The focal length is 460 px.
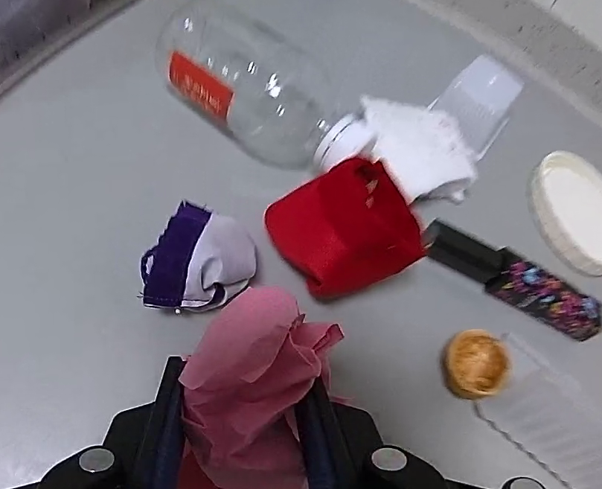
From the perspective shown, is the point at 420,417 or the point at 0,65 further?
the point at 0,65

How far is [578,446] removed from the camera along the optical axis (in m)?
0.21

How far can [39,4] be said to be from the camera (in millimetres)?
267

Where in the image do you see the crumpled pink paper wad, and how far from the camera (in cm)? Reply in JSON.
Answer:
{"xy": [248, 397], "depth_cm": 9.7}

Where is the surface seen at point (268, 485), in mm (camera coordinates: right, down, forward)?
(-7, 60, 103)

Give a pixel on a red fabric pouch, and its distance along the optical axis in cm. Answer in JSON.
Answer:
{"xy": [344, 237], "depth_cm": 17.5}

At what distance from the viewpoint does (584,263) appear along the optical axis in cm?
27.1

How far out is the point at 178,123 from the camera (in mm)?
248

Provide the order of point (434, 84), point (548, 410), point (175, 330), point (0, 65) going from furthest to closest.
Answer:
point (434, 84)
point (0, 65)
point (548, 410)
point (175, 330)

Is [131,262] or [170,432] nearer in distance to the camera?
[170,432]

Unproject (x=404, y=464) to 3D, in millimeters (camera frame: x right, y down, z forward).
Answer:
(20, 40, 76)

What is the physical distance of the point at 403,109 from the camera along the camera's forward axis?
0.27 meters

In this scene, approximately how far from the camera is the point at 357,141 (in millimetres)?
215

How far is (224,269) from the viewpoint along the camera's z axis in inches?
7.09

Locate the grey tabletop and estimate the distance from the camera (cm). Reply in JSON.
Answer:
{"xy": [29, 234], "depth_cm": 19.2}

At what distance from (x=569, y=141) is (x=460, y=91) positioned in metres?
0.15

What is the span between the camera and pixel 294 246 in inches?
7.50

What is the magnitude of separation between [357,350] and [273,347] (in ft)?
0.38

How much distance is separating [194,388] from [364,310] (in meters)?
0.13

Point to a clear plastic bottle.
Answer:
(244,92)

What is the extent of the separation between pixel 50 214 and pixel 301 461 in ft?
0.56
